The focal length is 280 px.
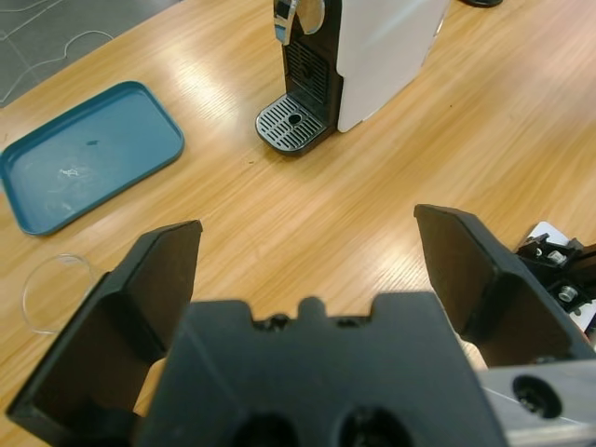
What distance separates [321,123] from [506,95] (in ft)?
1.013

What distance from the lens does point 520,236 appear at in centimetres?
35.6

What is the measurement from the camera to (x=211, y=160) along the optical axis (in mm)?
391

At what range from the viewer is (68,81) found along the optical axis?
0.438 meters

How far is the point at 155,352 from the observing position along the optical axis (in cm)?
8.6

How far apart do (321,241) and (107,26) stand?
2108 millimetres

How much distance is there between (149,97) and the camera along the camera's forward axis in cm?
42.4

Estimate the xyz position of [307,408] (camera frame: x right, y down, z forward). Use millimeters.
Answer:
(1, 25, 41)

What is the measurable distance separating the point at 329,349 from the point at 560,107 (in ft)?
1.962

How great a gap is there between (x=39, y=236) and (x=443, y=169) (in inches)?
21.60

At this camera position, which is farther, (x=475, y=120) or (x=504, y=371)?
(x=475, y=120)

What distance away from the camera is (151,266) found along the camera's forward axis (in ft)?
0.275

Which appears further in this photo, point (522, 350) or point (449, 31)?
point (449, 31)

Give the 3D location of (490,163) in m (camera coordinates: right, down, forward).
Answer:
(0.264, -0.111, 0.392)

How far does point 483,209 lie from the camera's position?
0.368m

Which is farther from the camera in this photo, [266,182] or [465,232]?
[266,182]

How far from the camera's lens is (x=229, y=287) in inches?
13.14
